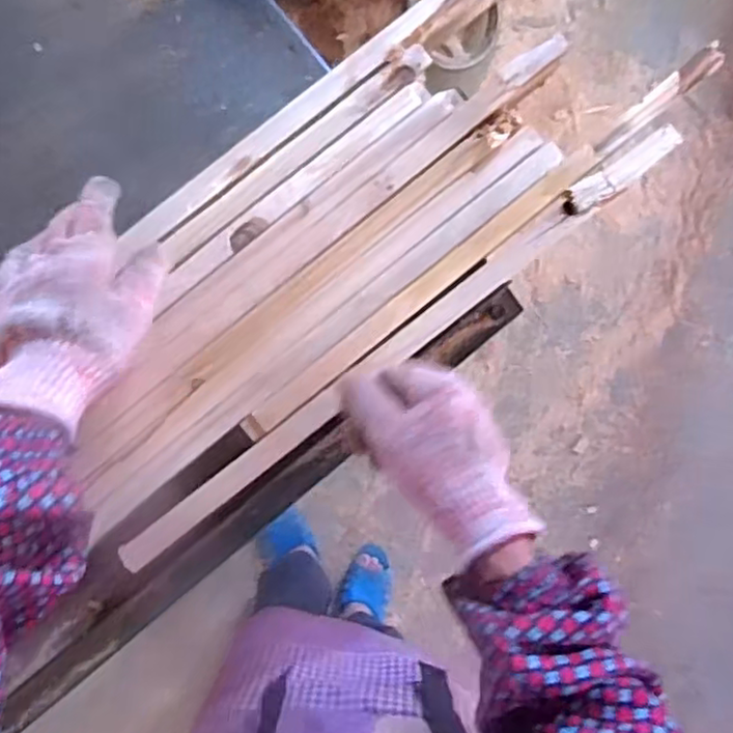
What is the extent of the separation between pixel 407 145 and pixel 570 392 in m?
0.920

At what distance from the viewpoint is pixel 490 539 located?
1.234 ft

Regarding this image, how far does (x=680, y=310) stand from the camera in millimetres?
1344

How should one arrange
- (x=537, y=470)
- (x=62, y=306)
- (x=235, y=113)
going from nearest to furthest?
1. (x=62, y=306)
2. (x=235, y=113)
3. (x=537, y=470)

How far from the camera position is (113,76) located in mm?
536

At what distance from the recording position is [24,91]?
525mm

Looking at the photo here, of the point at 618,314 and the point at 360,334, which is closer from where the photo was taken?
the point at 360,334

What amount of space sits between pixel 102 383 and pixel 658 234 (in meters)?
1.230

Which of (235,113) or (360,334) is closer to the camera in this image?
(360,334)

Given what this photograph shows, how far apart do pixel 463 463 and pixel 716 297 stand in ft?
3.802

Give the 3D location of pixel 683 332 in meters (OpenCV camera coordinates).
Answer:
(0.617, -0.067, 1.342)

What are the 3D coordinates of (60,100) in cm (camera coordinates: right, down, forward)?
(-23.8, -20.7, 53.0)

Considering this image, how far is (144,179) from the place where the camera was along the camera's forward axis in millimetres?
538

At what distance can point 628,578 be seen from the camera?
132.5cm

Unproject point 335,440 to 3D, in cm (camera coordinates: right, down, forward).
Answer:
(-2.4, 5.6, 52.1)

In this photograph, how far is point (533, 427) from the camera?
51.63 inches

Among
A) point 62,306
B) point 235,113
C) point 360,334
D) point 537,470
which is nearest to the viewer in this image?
point 62,306

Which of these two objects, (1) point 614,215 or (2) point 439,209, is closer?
(2) point 439,209

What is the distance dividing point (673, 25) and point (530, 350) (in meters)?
0.717

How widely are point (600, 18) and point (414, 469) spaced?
4.279ft

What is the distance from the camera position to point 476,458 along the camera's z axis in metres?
0.398

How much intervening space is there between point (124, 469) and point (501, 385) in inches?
37.20

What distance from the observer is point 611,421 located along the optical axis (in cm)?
132.6
